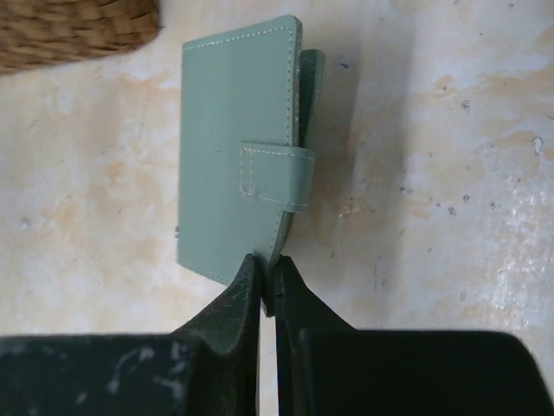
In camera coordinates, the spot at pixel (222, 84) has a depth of 142 mm.
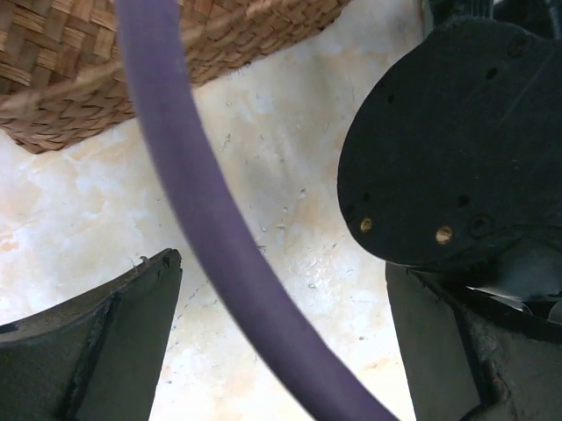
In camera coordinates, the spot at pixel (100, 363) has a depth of 84 mm.
